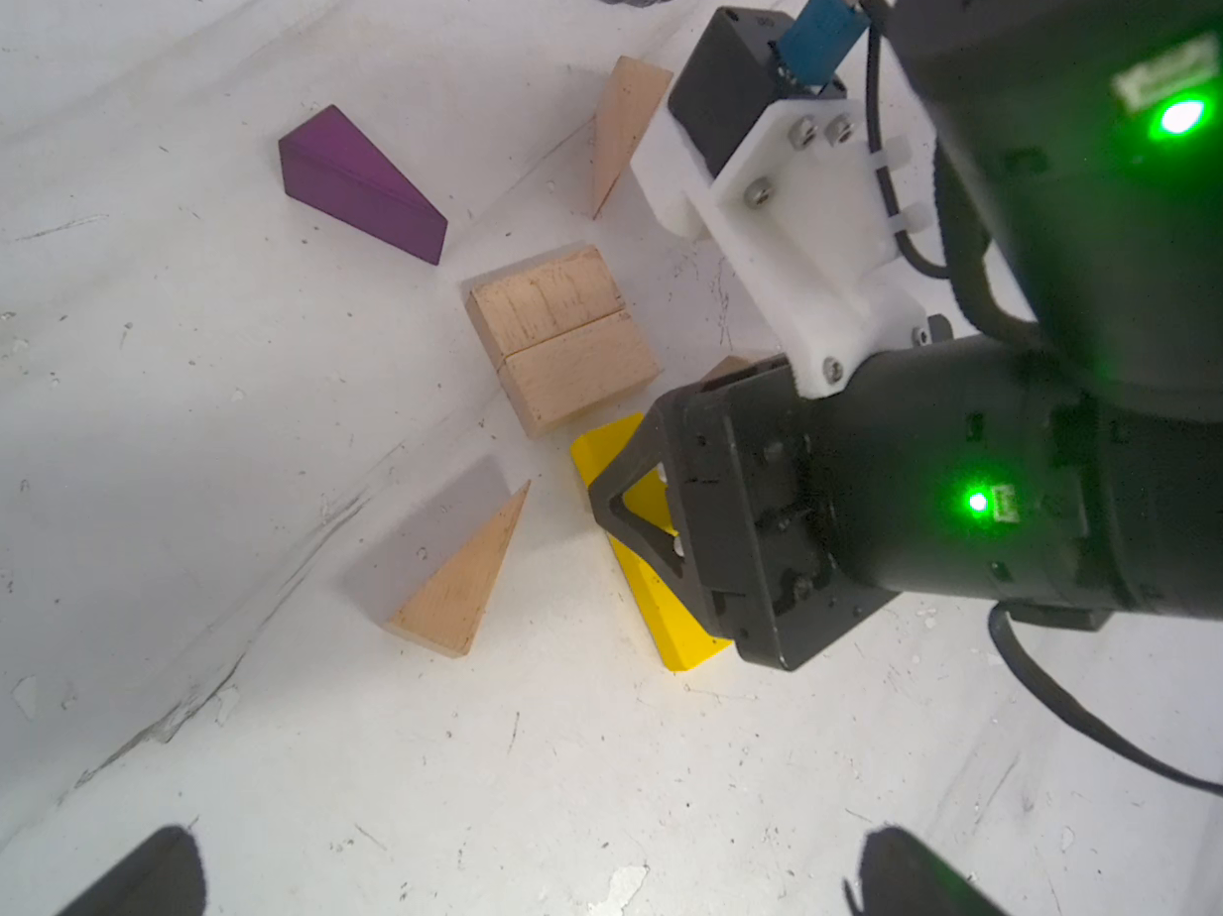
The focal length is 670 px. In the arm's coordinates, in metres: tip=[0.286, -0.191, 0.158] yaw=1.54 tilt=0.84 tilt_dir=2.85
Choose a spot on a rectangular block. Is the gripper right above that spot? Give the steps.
Rectangular block: pixel (589, 366)
Going straight down, the gripper lands at: (425, 792)
Gap right in the picture ~ 0.054 m
Gap up in the picture ~ 0.143 m
Picture right, in the arm's axes = (cos(yaw), sin(yaw)) = (cos(1.54), sin(1.54)) = (0.031, 1.000)
Picture up, in the arm's axes = (-sin(yaw), cos(yaw)) = (-1.000, 0.031)
Move = gap right * picture right + gap up * picture up = 0.054 * (0.031, 1.000) + 0.143 * (-1.000, 0.031) = (-0.141, 0.058) m
New position = tip + move = (0.286, -0.191) + (-0.141, 0.058) = (0.145, -0.133) m
Length of the move = sqrt((-0.141)**2 + 0.058**2) = 0.152 m
Lined up (within 0.02 m)? 0.152 >= 0.02, so no
